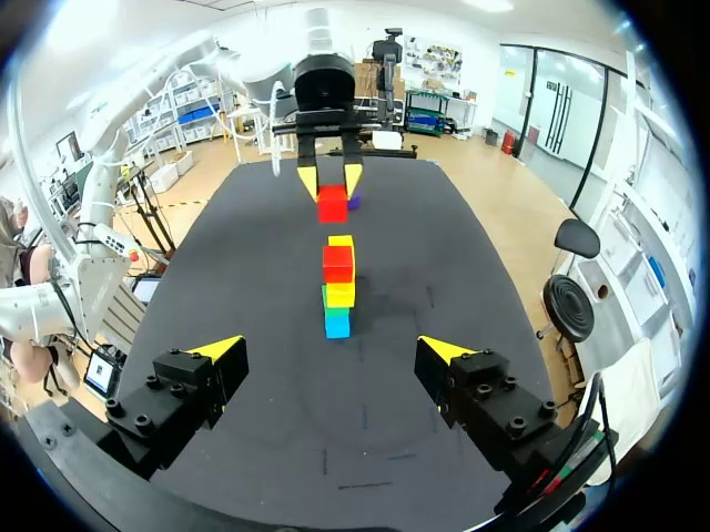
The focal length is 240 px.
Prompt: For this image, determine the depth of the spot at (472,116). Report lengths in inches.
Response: 135.4

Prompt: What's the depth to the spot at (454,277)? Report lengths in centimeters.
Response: 36.7

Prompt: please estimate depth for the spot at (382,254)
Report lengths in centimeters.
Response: 40.8

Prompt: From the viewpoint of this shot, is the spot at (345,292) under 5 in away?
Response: no

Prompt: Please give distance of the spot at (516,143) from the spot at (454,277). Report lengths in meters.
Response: 4.630

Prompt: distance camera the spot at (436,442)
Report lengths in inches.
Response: 7.6

